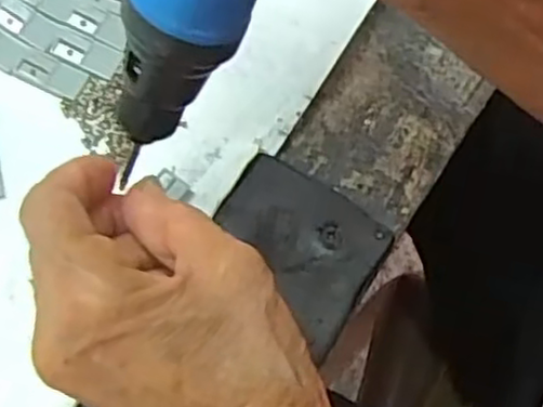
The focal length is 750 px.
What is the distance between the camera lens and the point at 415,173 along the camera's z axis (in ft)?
0.962

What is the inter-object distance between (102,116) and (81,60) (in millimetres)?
27

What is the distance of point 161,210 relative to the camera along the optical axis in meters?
0.233

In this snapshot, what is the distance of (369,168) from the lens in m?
0.293

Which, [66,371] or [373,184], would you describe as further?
[373,184]

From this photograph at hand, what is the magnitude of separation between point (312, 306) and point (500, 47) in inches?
4.07

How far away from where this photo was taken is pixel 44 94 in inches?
11.56

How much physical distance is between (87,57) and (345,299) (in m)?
0.140

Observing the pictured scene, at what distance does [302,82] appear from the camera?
297 millimetres

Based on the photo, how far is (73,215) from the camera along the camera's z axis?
20.8 cm

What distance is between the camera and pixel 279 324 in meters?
0.208

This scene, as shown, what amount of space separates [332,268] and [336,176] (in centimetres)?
4.2

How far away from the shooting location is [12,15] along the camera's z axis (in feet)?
1.000

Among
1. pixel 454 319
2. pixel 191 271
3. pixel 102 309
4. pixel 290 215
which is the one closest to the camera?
pixel 102 309

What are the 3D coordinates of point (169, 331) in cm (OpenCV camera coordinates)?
(-2.6, 3.3, 19.2)

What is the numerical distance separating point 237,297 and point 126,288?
0.032 m

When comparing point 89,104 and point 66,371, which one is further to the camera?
point 89,104

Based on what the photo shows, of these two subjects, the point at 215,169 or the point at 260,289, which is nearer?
the point at 260,289

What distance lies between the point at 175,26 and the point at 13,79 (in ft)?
0.439

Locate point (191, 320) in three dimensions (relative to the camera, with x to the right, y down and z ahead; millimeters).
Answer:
(-21, 30, 195)

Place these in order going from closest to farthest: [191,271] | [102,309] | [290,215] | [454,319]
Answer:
[102,309], [191,271], [290,215], [454,319]

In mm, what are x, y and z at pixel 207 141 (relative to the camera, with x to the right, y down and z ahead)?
(-25, -24, 293)

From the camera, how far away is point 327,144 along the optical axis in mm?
295
